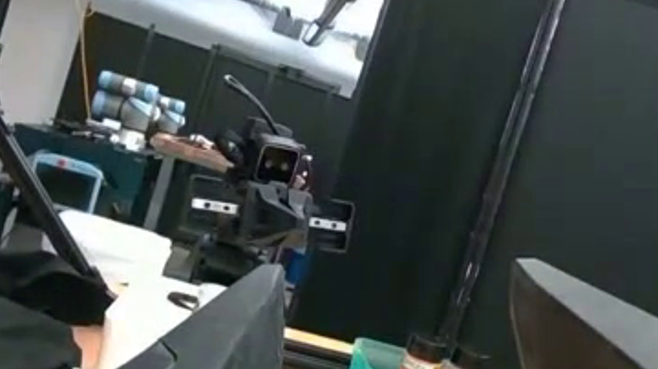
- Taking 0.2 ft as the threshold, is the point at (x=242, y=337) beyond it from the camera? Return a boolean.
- True
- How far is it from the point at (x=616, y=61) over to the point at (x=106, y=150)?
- 7.6 ft.
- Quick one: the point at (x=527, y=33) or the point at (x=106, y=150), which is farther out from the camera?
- The point at (x=106, y=150).
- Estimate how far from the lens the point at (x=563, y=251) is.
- 4.8 ft.
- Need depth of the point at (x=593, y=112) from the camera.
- 4.8 ft.
